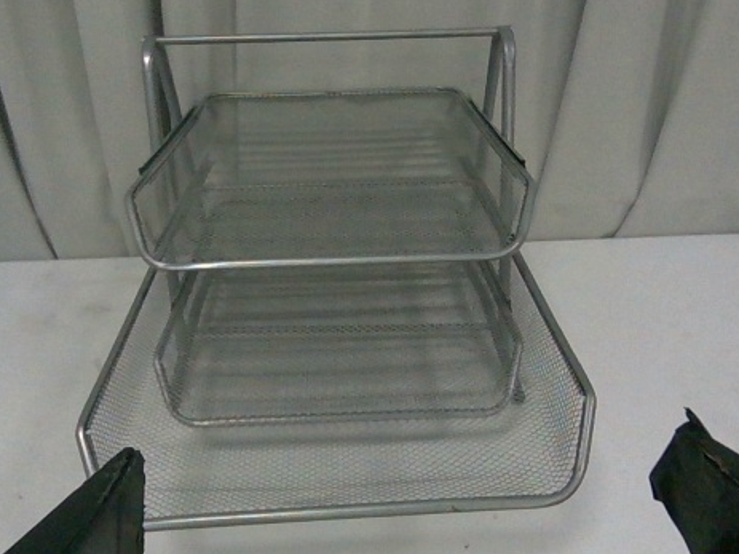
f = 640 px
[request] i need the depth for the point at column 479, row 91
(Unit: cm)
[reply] around 67.5 cm
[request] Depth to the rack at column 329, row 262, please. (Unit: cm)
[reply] around 39.4 cm
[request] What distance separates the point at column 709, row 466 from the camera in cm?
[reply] around 9.0 cm
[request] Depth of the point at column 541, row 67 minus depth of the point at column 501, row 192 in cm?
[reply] around 18.7 cm
